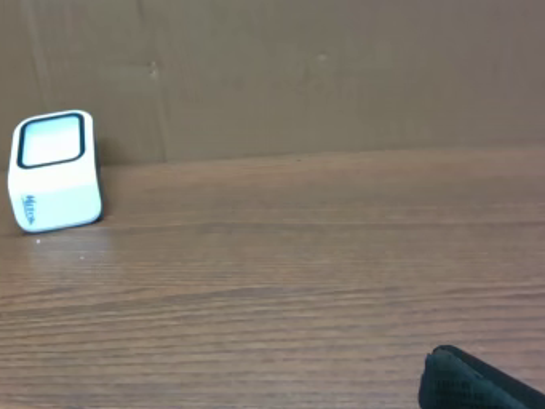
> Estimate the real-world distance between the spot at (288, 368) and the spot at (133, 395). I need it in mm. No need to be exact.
101
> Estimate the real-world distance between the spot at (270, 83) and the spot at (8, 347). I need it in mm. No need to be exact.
398
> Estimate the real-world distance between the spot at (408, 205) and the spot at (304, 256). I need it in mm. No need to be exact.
128
